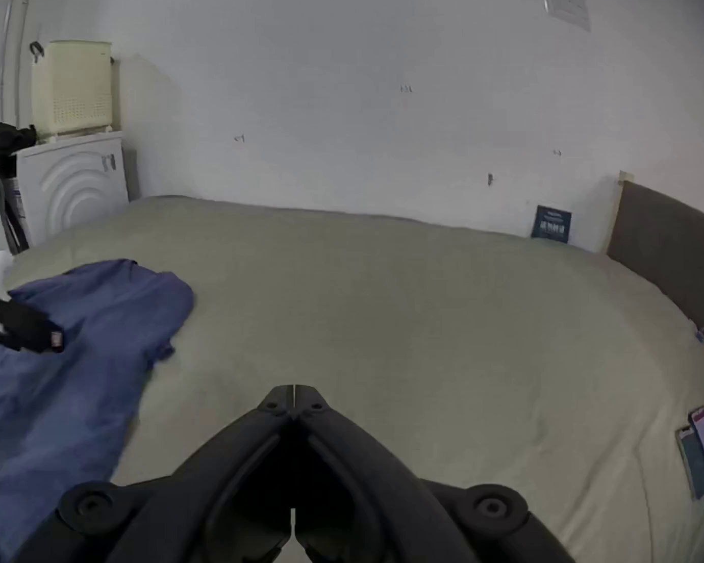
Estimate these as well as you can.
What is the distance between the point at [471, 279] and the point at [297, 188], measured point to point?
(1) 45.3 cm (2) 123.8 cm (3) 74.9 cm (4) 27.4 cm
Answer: 3
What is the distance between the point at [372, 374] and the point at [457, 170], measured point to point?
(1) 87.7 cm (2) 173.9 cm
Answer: 1
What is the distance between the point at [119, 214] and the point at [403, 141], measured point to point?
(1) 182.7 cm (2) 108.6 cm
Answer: 2
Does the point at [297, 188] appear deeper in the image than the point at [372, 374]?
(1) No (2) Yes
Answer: 2
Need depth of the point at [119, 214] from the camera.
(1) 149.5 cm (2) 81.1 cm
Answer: 2
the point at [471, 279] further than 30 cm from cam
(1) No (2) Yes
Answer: 2
